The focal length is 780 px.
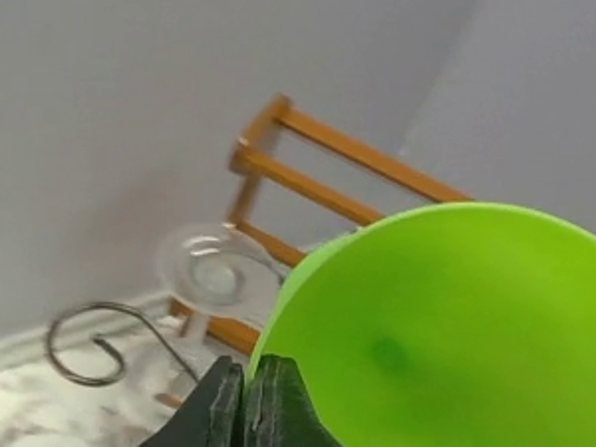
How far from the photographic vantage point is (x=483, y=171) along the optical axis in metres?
0.97

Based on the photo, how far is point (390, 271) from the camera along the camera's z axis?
0.18 meters

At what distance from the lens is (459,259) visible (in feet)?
0.58

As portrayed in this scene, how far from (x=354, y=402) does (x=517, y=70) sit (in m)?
0.79

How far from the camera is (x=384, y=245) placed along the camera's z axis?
172 mm

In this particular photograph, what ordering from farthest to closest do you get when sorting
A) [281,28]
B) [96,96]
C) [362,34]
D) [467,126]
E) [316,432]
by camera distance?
1. [467,126]
2. [362,34]
3. [281,28]
4. [96,96]
5. [316,432]

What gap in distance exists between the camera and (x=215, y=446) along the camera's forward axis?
96 mm

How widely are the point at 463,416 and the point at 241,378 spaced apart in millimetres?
82

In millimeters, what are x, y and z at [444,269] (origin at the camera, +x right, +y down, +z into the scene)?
(33, 11, 178)

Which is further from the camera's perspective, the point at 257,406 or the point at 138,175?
the point at 138,175

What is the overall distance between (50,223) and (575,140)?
569mm

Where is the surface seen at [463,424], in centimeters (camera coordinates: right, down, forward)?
(4.1, 4.9, 18.9)

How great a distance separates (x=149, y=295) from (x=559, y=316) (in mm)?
745

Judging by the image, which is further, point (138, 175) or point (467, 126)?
point (467, 126)

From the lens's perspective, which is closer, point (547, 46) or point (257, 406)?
point (257, 406)

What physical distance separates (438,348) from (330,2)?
0.64 metres

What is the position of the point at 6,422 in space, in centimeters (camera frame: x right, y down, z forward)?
(-26.2, 17.9, 68.6)

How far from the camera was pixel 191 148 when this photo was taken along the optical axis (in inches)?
30.98

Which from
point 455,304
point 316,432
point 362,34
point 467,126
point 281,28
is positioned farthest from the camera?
point 467,126

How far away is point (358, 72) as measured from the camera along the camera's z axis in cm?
88.8

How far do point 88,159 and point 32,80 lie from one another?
110 mm

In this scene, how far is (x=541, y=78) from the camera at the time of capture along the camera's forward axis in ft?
2.94

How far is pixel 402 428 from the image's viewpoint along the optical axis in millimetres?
192
